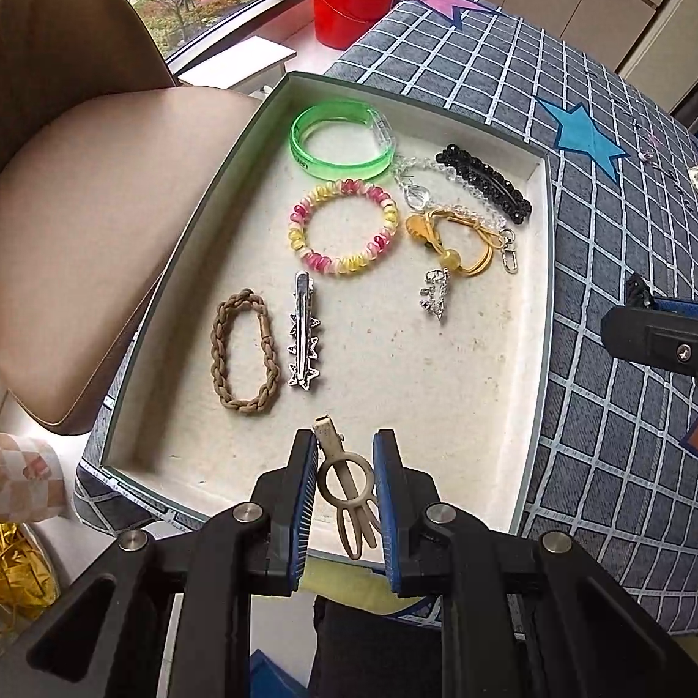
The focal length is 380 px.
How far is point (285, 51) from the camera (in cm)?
80.4
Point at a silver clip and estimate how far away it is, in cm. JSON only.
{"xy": [304, 336], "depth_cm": 20.4}
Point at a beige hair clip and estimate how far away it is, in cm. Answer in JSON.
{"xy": [349, 489], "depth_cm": 12.6}
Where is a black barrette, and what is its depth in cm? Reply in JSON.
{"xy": [486, 183], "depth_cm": 24.5}
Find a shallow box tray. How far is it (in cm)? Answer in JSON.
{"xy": [541, 318], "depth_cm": 20.5}
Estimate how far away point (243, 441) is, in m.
0.193
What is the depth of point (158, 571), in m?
0.061
